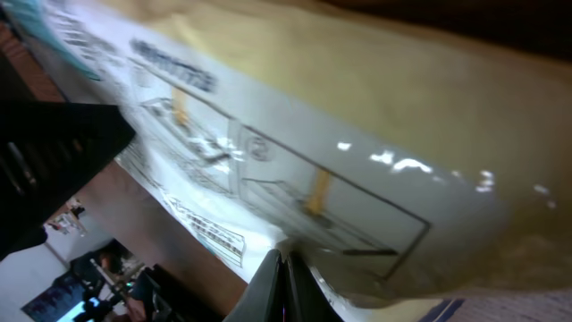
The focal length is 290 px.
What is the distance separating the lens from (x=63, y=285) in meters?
2.352

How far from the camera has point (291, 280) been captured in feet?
0.237

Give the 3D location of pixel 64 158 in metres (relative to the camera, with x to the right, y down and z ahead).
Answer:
(-0.084, 0.000, 0.111)

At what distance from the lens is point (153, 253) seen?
417mm

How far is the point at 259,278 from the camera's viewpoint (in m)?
0.072

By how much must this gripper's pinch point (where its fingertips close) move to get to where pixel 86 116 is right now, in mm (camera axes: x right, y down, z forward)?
(-83, -53, 27)

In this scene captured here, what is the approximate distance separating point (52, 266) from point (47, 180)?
10.379 ft

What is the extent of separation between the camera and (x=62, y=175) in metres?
0.109

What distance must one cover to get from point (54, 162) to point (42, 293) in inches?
118.85

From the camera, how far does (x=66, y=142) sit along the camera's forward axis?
113 mm

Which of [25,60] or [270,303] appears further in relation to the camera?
[25,60]

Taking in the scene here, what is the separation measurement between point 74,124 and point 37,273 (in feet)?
10.358

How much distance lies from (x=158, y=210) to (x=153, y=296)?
22.0 cm

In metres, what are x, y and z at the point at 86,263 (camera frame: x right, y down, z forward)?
(-1.723, 0.906, 2.511)

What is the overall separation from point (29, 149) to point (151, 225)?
24.7 centimetres

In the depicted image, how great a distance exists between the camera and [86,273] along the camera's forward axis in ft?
8.040

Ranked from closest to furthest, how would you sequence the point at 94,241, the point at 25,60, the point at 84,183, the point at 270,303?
the point at 270,303 < the point at 84,183 < the point at 25,60 < the point at 94,241

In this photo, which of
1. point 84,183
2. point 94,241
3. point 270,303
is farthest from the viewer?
point 94,241

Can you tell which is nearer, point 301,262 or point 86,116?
point 301,262

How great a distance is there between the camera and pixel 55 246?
2482mm

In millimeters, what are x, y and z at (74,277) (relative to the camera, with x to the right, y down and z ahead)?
(-1750, 989, 2407)

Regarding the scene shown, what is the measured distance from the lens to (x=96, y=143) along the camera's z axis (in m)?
0.123

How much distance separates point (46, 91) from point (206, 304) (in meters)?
0.310

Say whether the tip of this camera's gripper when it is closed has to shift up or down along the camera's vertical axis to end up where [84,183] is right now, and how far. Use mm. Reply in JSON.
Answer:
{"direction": "up", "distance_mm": 25}

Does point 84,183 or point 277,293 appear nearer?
point 277,293

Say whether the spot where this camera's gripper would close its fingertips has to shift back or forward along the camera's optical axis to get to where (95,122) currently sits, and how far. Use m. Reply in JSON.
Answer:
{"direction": "forward", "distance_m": 0.029}

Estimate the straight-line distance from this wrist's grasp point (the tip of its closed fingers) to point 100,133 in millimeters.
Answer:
96
